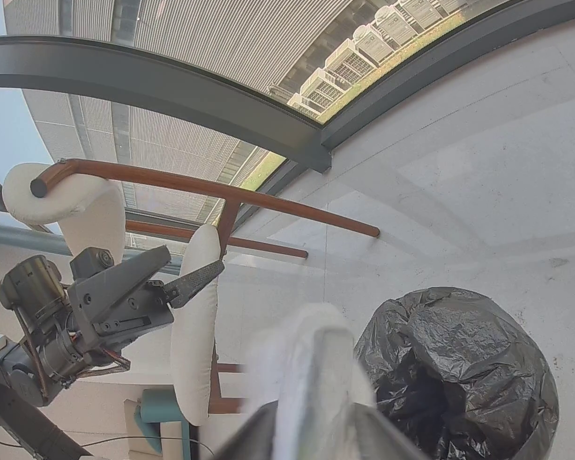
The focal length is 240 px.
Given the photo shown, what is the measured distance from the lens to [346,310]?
25.00 inches

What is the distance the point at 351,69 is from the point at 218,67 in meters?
0.394

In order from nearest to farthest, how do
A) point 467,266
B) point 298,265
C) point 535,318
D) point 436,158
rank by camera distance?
point 535,318 → point 467,266 → point 436,158 → point 298,265

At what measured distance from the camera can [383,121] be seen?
26.79 inches

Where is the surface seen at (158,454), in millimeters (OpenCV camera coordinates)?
(-1275, 1925, 1478)

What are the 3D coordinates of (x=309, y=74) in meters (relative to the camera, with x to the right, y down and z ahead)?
(0.056, -0.475, 0.694)

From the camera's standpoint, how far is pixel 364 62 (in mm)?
618

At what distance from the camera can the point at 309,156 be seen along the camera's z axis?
82.4 cm

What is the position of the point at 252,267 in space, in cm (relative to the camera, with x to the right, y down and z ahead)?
(-19.4, 19.8, 132.8)

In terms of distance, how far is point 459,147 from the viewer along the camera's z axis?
452 mm

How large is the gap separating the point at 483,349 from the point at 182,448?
2.513 meters

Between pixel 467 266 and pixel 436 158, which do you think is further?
pixel 436 158

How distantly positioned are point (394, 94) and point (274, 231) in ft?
2.505

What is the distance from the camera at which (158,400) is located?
5.428ft

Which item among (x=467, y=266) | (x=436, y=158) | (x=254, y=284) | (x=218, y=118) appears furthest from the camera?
(x=254, y=284)

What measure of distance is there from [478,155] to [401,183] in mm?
199

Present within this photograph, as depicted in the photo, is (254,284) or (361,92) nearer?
(361,92)

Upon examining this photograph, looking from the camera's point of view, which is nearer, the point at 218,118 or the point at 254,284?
the point at 218,118

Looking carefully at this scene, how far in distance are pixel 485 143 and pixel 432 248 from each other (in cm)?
25.1

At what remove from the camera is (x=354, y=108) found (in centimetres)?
73.4

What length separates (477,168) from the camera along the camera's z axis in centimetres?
40.5

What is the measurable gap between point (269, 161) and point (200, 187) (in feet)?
2.560

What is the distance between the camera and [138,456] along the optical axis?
137.1 cm
